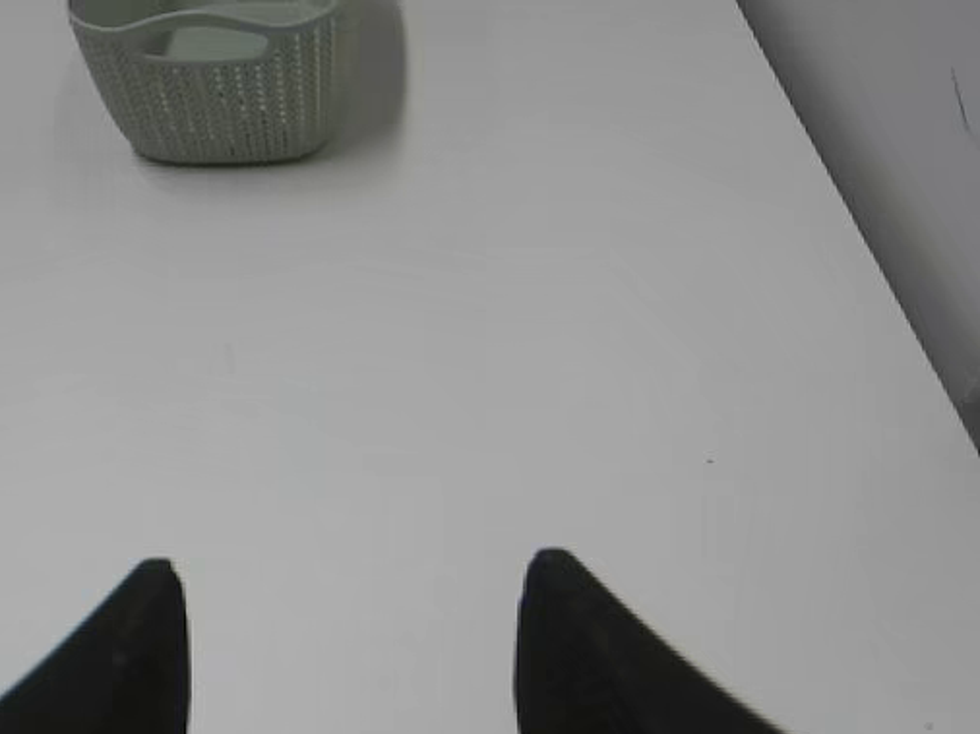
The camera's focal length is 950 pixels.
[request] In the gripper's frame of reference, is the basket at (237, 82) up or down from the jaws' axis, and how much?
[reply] 34mm up
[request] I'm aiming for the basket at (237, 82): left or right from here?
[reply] Left
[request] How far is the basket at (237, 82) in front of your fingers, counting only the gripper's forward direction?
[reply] 408mm
